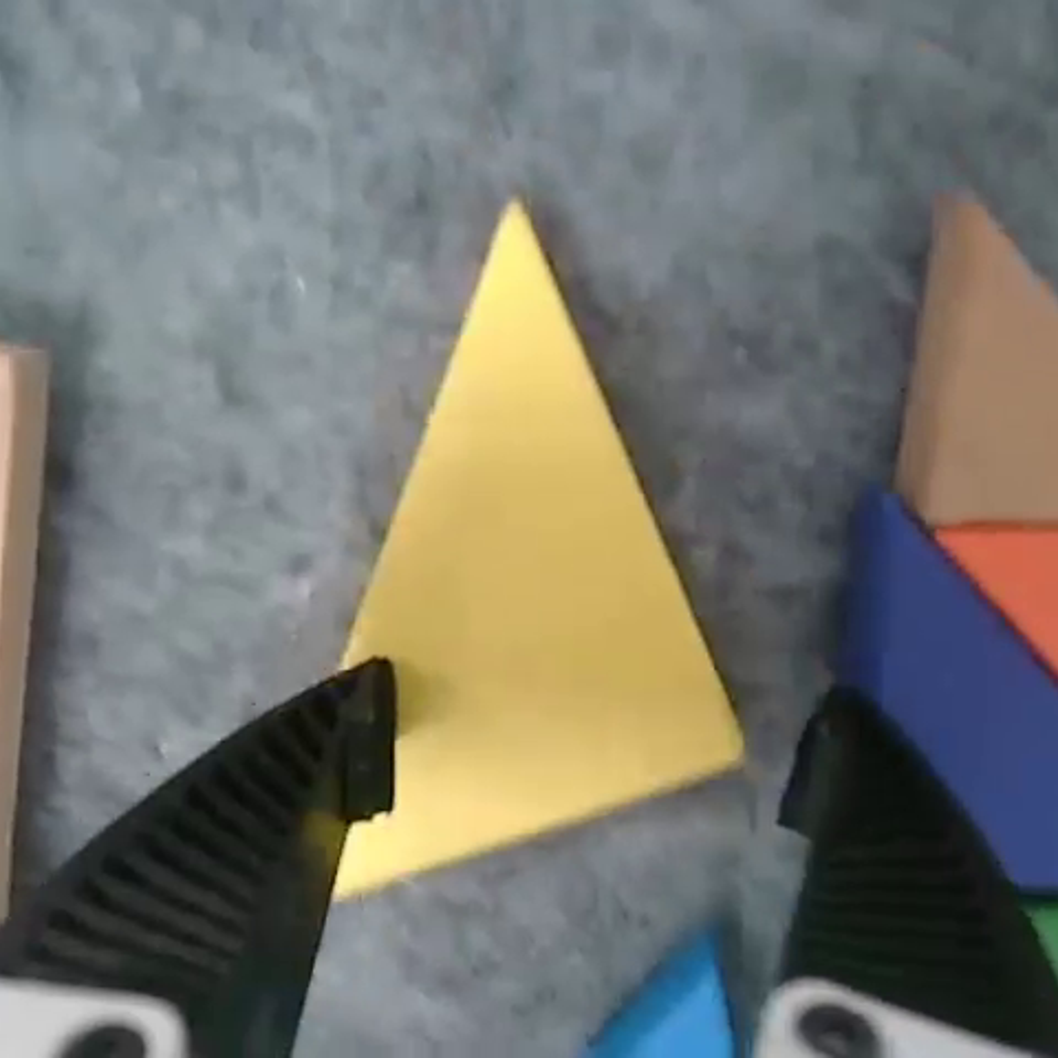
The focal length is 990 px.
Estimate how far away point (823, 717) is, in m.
0.110
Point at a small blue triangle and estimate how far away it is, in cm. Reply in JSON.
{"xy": [675, 1015], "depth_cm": 12.8}
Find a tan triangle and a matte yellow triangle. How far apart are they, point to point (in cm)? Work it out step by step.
Tan triangle: at (1021, 417), depth ≈ 10.7 cm
Matte yellow triangle: at (560, 699), depth ≈ 12.2 cm
Difference in the image plane ≈ 5.8 cm
Depth difference = 12.2 - 10.7 = 1.5 cm
Distance = √(difference in the image plane² + depth difference²) = √(5.8² + 1.5²) = 6.0 cm
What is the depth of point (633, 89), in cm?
10.9
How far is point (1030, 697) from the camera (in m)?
0.114
